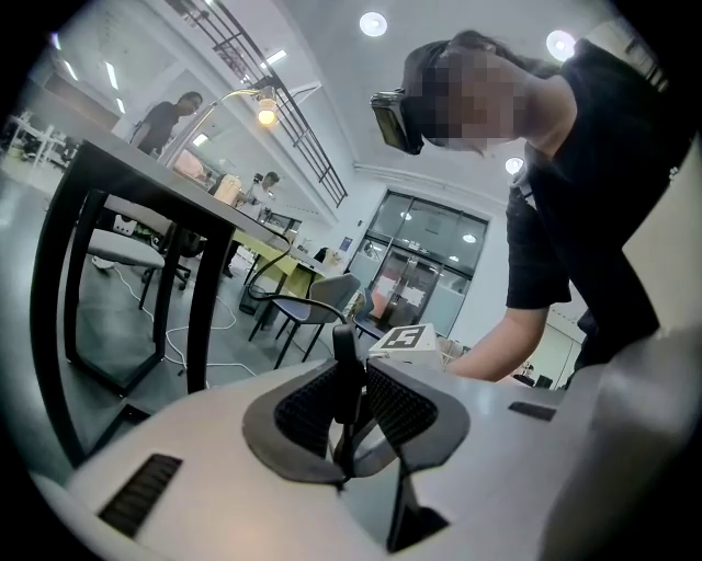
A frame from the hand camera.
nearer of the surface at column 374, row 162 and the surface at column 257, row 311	the surface at column 257, row 311
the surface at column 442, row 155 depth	3.47 m
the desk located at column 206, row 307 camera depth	0.31 m
